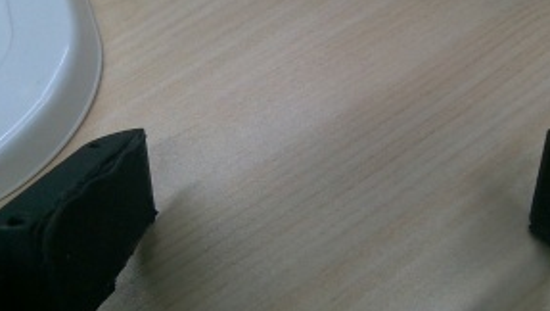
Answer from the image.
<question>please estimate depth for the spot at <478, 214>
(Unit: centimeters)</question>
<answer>9.9</answer>
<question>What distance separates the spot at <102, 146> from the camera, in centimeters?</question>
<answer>8.3</answer>
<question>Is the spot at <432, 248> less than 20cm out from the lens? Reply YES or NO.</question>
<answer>YES</answer>
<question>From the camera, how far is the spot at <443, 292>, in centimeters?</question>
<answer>9.3</answer>
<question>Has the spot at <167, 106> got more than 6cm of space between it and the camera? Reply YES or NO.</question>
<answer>YES</answer>
